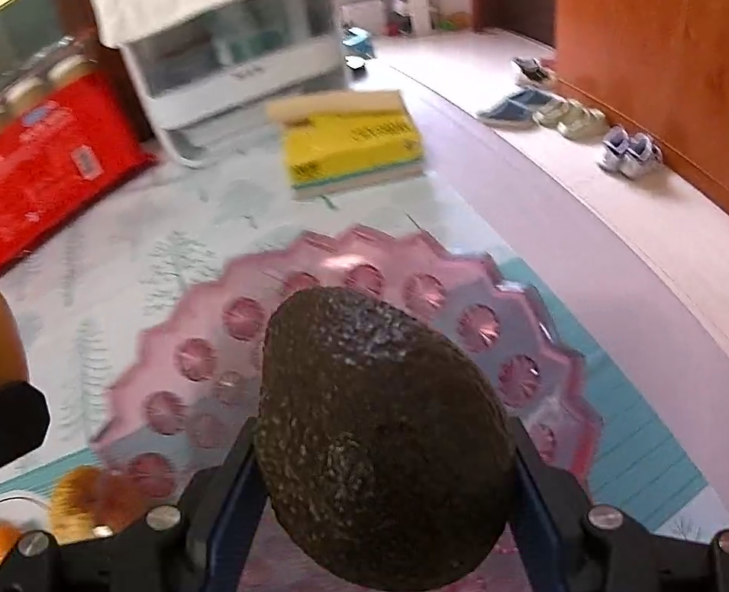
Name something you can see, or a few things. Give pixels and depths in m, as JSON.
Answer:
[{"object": "dark avocado", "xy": [382, 435], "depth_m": 0.079}]

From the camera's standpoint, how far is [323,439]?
83 mm

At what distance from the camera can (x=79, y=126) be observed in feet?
1.614

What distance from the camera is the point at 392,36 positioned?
291.0cm

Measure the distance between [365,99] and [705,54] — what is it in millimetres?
1489

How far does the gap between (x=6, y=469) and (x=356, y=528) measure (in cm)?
40.9

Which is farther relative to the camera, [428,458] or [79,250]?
[79,250]

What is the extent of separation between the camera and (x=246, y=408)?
0.299 meters

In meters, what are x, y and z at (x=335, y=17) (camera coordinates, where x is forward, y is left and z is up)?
(0.485, 0.037, 0.331)

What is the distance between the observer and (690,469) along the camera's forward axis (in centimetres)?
22.7

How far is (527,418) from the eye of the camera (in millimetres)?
234

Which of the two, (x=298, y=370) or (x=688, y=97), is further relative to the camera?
(x=688, y=97)

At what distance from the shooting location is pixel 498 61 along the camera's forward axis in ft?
7.845

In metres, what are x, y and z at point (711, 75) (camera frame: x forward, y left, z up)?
(1.137, -1.178, 0.766)

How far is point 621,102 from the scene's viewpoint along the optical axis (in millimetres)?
1631

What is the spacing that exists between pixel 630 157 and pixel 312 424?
1.812m

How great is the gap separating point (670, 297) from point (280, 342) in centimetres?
33.5

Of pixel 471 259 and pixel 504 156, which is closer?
pixel 471 259
